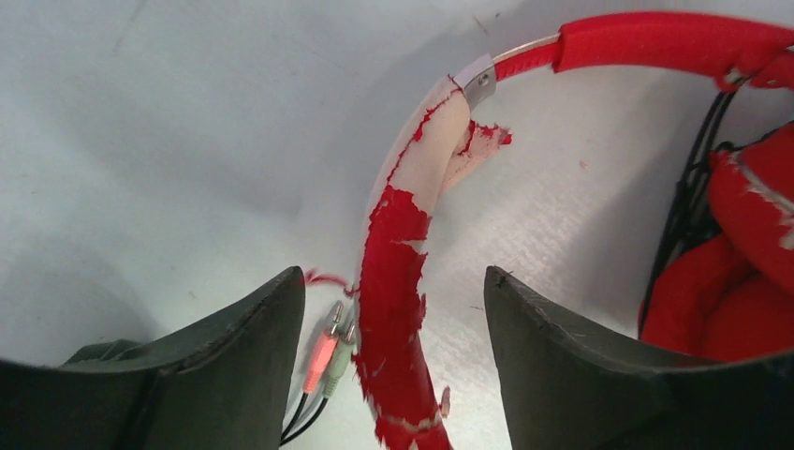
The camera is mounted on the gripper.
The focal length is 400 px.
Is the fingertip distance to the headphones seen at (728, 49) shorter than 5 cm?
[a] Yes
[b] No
[b] No
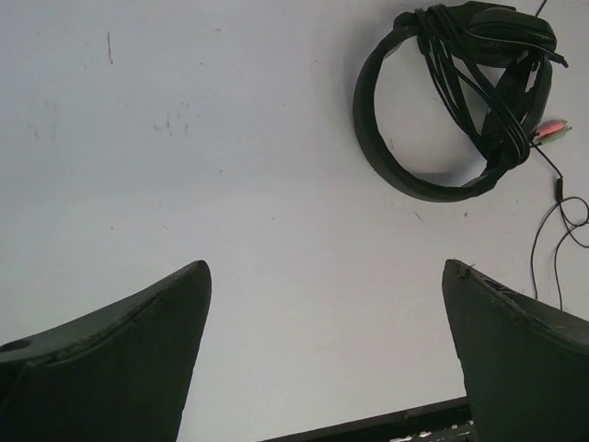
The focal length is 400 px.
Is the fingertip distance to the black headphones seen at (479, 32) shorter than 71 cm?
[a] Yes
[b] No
[a] Yes
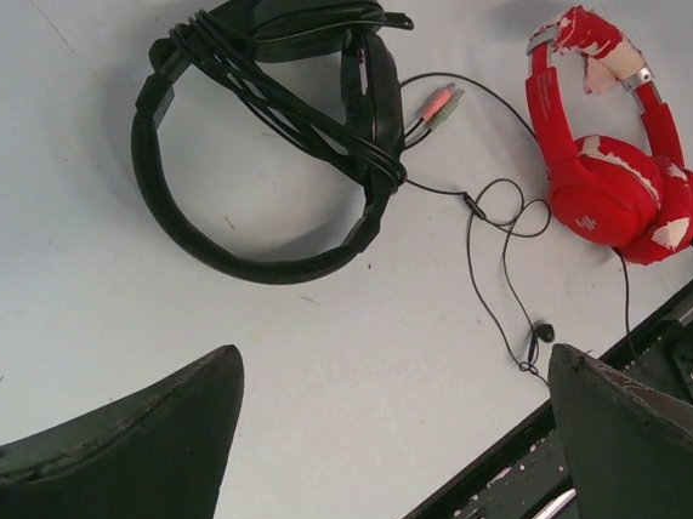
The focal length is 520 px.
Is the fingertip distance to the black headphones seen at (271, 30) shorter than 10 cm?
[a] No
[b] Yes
[a] No
